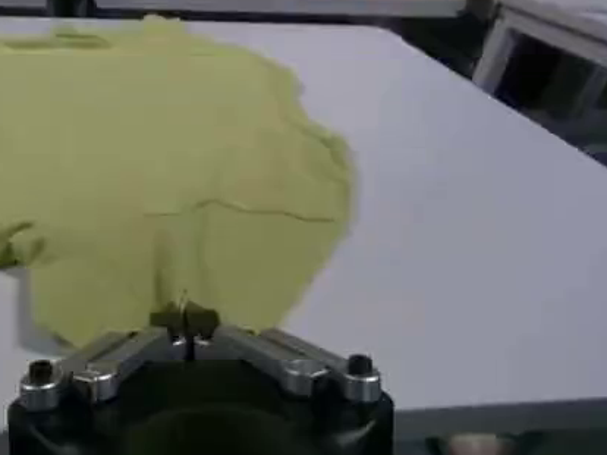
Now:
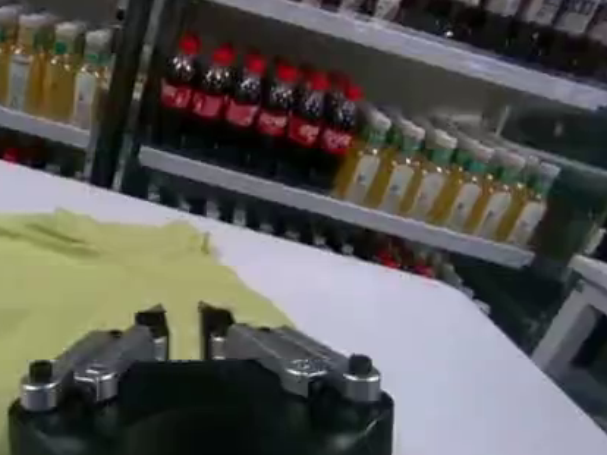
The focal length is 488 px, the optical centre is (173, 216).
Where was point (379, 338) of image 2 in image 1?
[317, 66]
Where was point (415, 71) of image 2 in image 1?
out of view
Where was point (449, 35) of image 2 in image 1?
out of view
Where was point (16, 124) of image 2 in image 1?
out of view
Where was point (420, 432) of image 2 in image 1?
[344, 105]
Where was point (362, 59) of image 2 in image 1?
out of view
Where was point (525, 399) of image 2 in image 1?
[423, 79]
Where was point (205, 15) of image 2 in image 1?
out of view
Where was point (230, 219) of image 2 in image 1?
hidden
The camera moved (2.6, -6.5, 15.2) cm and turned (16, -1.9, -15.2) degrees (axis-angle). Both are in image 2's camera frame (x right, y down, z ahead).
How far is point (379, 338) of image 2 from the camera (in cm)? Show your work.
In image 1: (317, 66)
Lens distortion: small
With the camera's turn undone = (317, 66) rotated by (-16, 1.9, 15.2) degrees = (345, 248)
Disparity in y = 248 - 338 = -90 px
Pixels from centre = 248 - 216 = 32 px
Depth = (focal length * move down - pixels from centre * move ahead) / disparity = (488 * (-6.5) - 32 * 15.2) / (-90) = (-3172 - 486.4) / (-90) = -3658.4 / (-90) = 40.6 cm
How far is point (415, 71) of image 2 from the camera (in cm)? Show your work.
In image 1: out of view, so can't triangulate
Depth ≈ 125.9 cm
